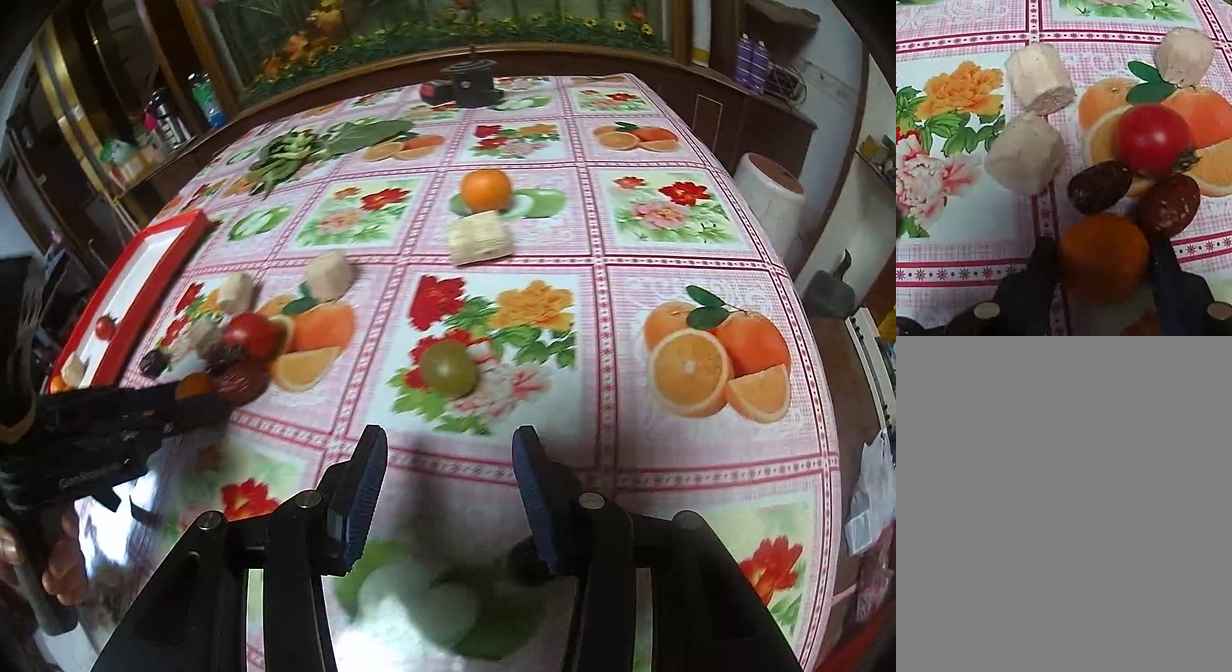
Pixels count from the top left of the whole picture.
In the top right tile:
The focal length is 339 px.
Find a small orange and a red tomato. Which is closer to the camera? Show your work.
Small orange: pixel (1104, 257), depth ≈ 10.8 cm
Red tomato: pixel (1153, 140), depth ≈ 12.8 cm
Depths: 10.8 < 12.8
Closer to the camera: small orange
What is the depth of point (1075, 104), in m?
0.162
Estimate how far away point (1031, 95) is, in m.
0.138
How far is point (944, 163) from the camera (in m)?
0.137
